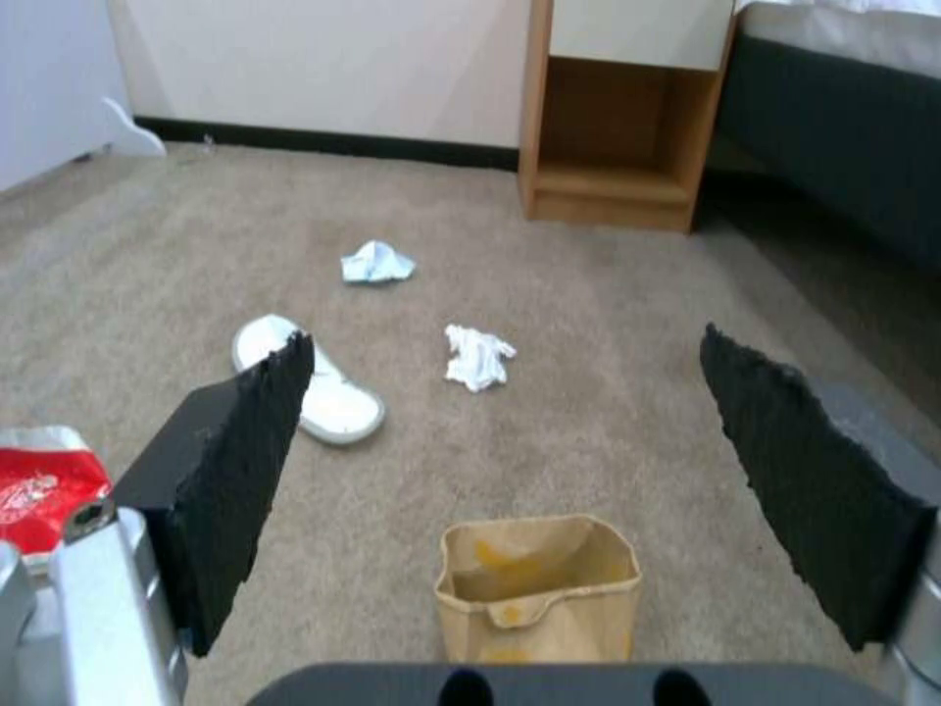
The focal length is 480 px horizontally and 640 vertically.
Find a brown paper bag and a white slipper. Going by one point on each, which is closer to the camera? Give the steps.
Brown paper bag: pixel (540, 589), depth ~ 44.2 cm
White slipper: pixel (341, 413), depth ~ 59.7 cm
Compare the depths: 44.2 < 59.7
Closer: brown paper bag
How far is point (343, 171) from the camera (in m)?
1.32
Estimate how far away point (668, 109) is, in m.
1.25
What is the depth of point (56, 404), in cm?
60.3
